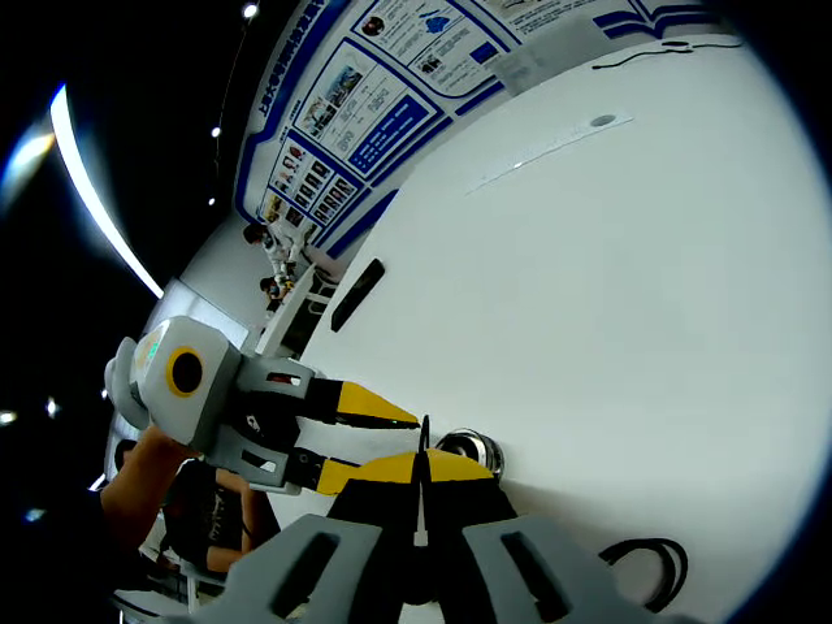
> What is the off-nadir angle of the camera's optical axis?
63°
